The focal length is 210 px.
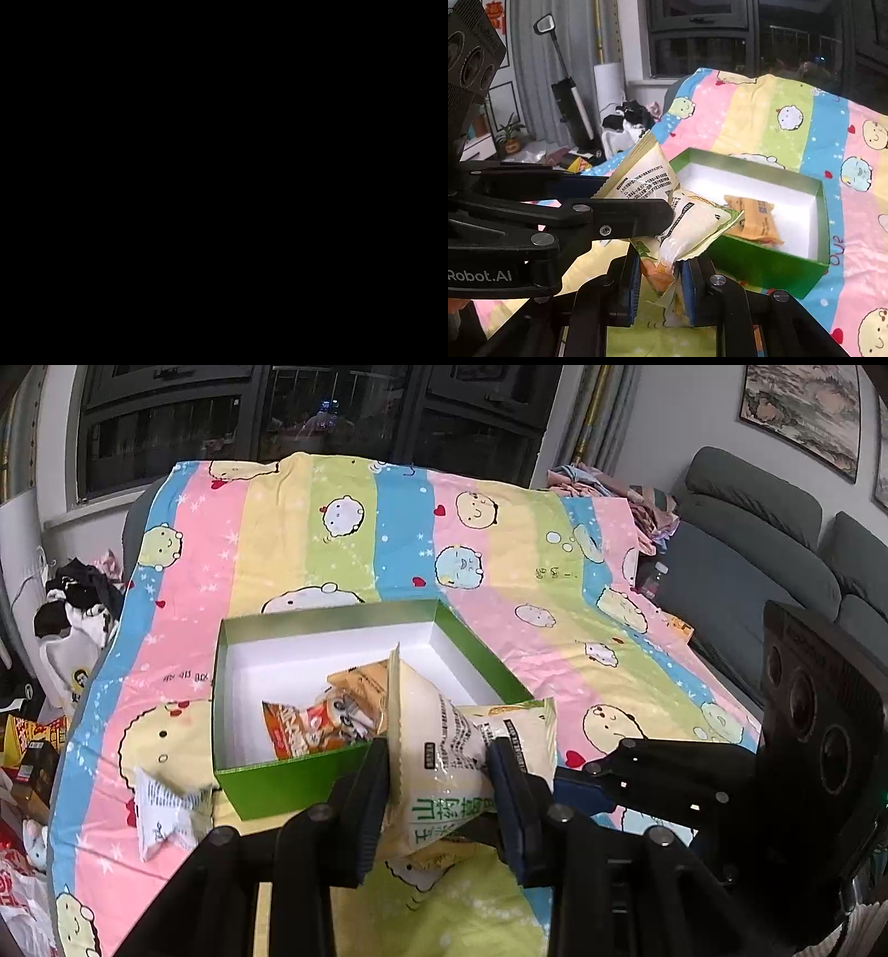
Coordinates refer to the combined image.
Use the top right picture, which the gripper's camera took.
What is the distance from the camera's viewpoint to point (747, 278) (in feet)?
0.735

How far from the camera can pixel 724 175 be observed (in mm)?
401

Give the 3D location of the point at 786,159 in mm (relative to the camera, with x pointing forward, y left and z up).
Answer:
(493, -312, 51)

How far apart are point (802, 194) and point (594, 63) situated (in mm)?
1348

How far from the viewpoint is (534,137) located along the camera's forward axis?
1.967m

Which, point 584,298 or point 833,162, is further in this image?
point 833,162

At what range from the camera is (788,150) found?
0.495 metres

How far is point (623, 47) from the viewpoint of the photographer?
1181mm

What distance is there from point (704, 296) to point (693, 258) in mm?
23

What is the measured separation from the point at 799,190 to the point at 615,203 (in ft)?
1.167

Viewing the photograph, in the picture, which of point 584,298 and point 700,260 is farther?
point 700,260

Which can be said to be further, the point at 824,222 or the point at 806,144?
the point at 806,144

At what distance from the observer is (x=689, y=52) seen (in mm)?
1160

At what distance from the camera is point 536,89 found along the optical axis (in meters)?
1.595

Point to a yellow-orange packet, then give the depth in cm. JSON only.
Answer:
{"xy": [756, 217], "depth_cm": 26.5}

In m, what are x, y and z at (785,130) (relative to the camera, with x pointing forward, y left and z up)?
(0.499, -0.318, 0.130)

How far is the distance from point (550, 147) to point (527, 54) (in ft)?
3.268

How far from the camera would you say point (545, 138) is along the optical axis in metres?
1.883
